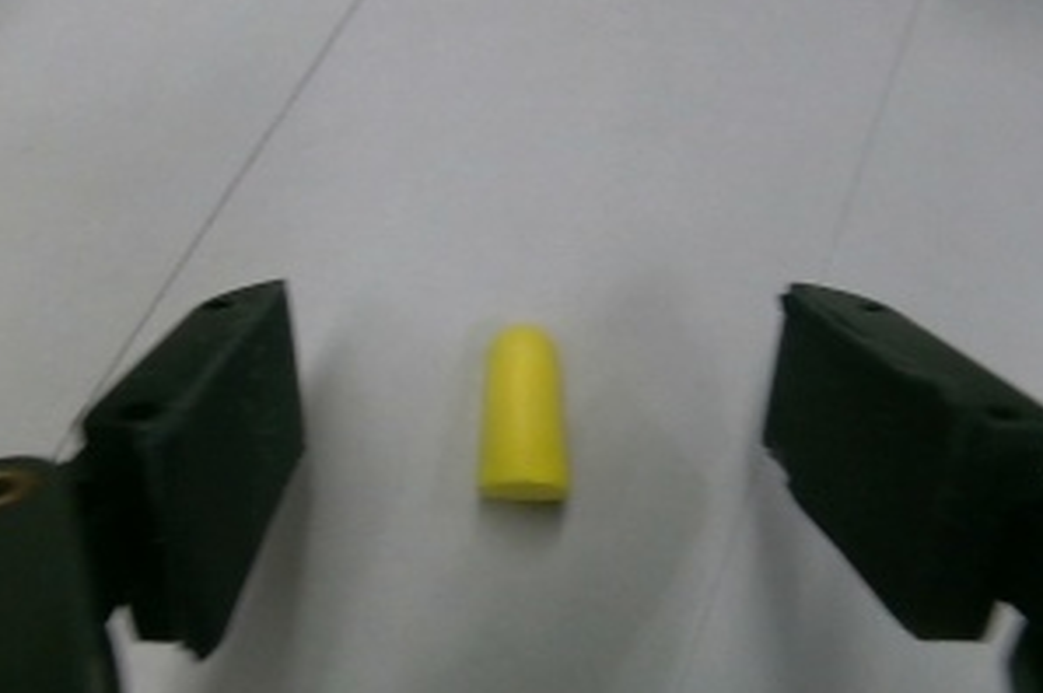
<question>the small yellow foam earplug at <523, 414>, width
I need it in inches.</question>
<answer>0.5 inches</answer>
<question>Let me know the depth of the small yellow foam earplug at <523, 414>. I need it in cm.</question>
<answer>10.2 centimetres</answer>
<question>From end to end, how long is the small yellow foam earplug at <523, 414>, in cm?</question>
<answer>2.5 centimetres</answer>
